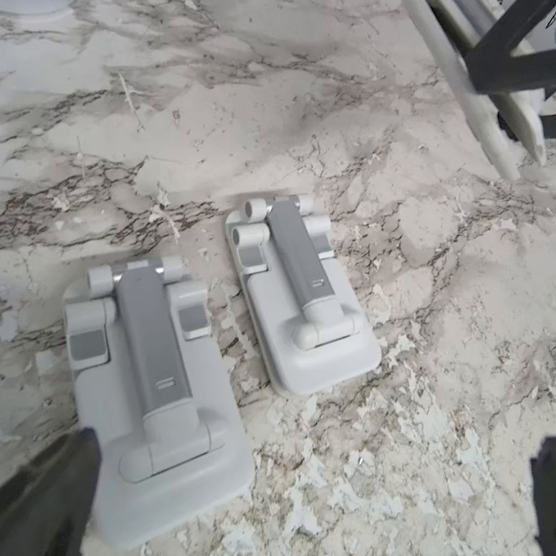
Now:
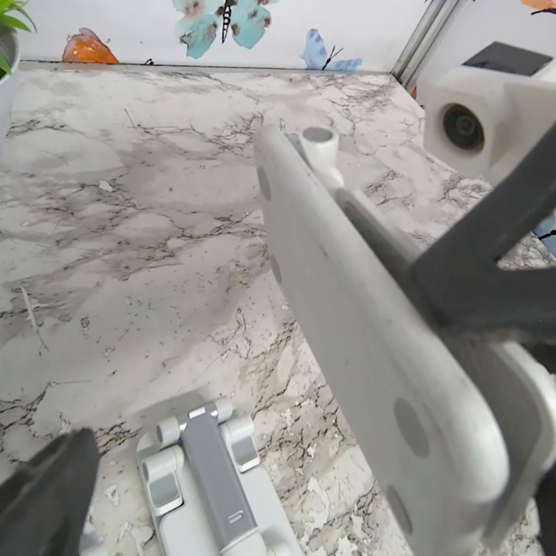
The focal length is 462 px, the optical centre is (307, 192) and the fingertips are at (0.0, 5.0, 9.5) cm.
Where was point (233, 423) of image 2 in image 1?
[312, 218]
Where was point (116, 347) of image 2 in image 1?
[204, 141]
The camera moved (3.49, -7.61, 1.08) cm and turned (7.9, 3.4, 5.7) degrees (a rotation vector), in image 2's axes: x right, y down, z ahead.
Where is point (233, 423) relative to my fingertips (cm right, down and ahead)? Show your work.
In image 1: (312, 218)
Lens distortion: small, but non-square pixels can throw off triangulation
Estimated depth ≈ 28.2 cm
Right of the camera ≈ -4.5 cm
Down from the camera ≈ 13.2 cm
Offset = (right, down, depth) − fingertips = (-4.5, 13.2, 28.2) − (0.0, 5.0, 9.5) = (-4.5, 8.2, 18.7) cm
Between the fingers? no
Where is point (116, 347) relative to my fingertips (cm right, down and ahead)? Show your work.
In image 1: (204, 141)
Lens distortion: small, but non-square pixels can throw off triangulation
Estimated depth ≈ 30.0 cm
Right of the camera ≈ -12.5 cm
Down from the camera ≈ 9.5 cm
Offset = (right, down, depth) − fingertips = (-12.5, 9.5, 30.0) − (0.0, 5.0, 9.5) = (-12.5, 4.5, 20.5) cm
Between the fingers? no
